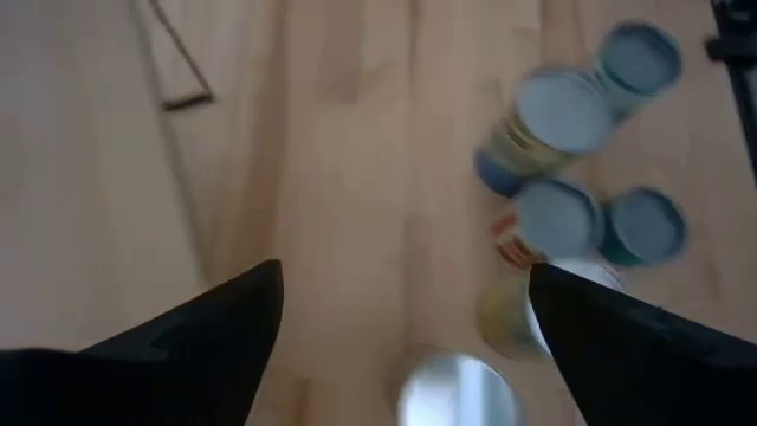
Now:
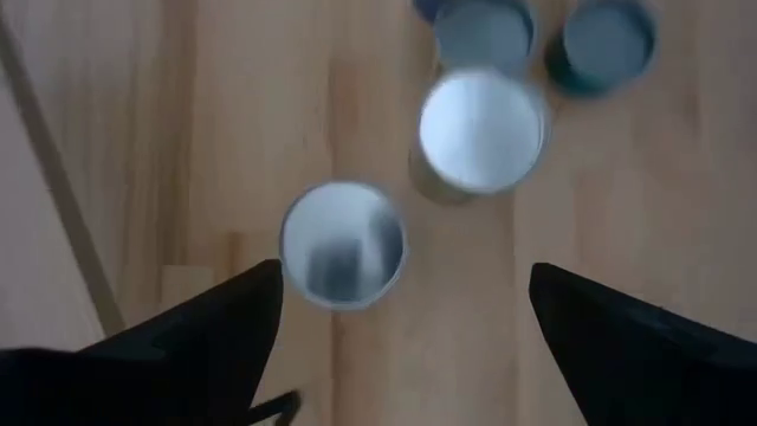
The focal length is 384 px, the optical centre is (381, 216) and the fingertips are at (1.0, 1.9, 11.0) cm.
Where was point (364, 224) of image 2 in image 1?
[478, 392]
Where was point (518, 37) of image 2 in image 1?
[585, 222]
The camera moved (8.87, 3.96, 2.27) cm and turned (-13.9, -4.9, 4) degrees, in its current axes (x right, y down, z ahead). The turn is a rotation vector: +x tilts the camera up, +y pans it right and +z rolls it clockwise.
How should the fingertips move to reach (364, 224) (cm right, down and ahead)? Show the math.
Match in image 1: (478, 392)
Lens distortion: small
With the camera's turn undone = (478, 392) rotated by (13.9, 4.9, -4) degrees = (514, 284)
Parallax in x = 514 − 364 = 150 px
Pixels from centre = 514 − 381 = 133 px
Depth = (focal length × move right − pixels from centre × move ahead) / parallax = (384 × 8.87 − 133 × 2.27) / 150 = (3406.08 − 301.91) / 150 = 3104.17 / 150 = 20.7 cm
Right of the camera = (x − centre x) × depth / focal length = (364 − 381) × 20.7 / 384 = -0.9 cm
Down from the camera = (y − centre y) × depth / focal length = (224 − 216) × 20.7 / 384 = 0.4 cm
Offset = (right, down, depth) − fingertips = (-0.9, 0.4, 20.7) − (1.0, 1.9, 11.0) = (-1.9, -1.5, 9.7) cm
If I closed now, would that point be between the fingertips? no
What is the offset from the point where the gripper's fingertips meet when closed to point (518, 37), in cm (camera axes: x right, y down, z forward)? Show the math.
Match in image 1: (585, 222)
Lens distortion: small
With the camera's turn undone = (585, 222) rotated by (13.9, 4.9, -4) degrees = (633, 108)
Parallax in x = 633 − 518 = 115 px
Pixels from centre = 633 − 381 = 252 px
Depth = (focal length × move right − pixels from centre × move ahead) / parallax = (384 × 8.87 − 252 × 2.27) / 115 = (3406.08 − 572.04) / 115 = 2834.04 / 115 = 24.6 cm
Right of the camera ≈ 8.9 cm
Down from the camera ≈ -11.7 cm
Offset = (right, down, depth) − fingertips = (8.9, -11.7, 24.6) − (1.0, 1.9, 11.0) = (7.9, -13.6, 13.6) cm
If I closed now, would that point be between the fingertips? no
